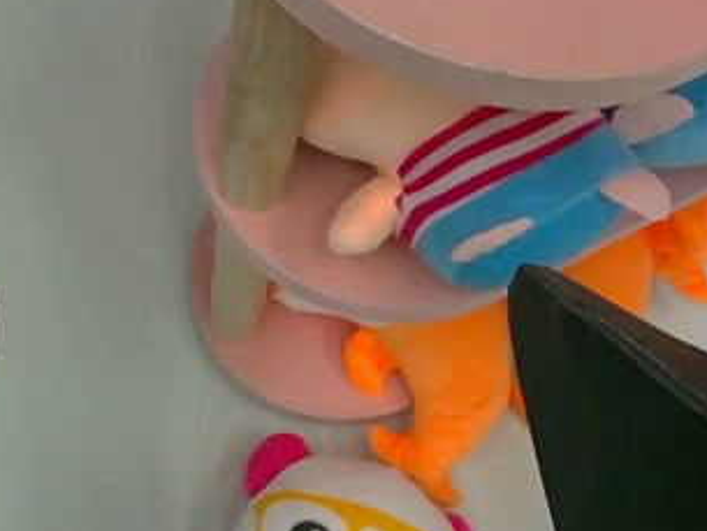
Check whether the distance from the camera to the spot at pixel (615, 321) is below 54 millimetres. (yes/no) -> no
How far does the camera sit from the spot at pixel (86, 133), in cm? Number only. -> 60.4
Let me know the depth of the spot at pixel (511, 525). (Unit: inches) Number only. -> 21.6
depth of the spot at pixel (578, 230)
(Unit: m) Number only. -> 0.338
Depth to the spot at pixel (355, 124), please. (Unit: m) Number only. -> 0.345
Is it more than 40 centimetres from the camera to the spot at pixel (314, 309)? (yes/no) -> yes
